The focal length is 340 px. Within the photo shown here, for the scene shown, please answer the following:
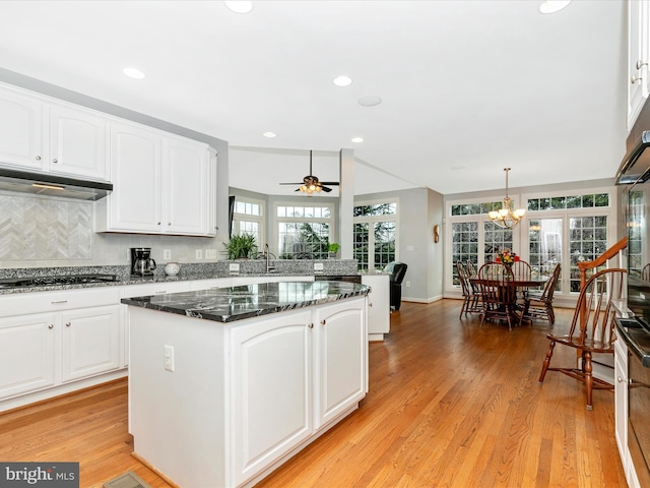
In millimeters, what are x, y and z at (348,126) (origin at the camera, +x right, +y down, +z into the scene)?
(274, -1349, 3912)

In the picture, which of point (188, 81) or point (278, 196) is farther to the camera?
point (278, 196)

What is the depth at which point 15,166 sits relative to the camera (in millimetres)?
2582

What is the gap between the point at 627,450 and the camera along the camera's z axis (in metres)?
1.60

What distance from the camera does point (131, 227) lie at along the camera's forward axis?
3283mm

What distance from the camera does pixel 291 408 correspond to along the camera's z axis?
1.77m

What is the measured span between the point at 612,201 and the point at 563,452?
6.41m

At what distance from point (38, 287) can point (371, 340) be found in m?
3.41

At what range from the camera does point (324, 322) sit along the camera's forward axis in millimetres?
2014

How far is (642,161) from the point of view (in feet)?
4.50

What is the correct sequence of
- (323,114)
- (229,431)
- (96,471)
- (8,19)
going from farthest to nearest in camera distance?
(323,114), (8,19), (96,471), (229,431)

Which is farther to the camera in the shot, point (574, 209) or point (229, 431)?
point (574, 209)

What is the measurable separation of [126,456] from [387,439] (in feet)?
4.84

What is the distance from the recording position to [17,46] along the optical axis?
2400 mm

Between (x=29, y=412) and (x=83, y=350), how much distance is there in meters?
0.49

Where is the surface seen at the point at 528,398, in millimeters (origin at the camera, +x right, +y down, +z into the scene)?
(1591, 1202, 2658)

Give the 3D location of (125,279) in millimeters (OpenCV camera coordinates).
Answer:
(-1934, 340, 3297)

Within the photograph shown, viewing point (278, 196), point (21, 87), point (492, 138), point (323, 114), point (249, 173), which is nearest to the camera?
point (21, 87)

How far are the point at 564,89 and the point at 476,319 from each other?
380 centimetres

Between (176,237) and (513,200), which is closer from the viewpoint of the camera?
(176,237)

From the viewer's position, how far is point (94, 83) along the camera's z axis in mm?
2914

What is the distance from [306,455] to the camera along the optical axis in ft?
6.16

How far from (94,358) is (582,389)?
4.01 m
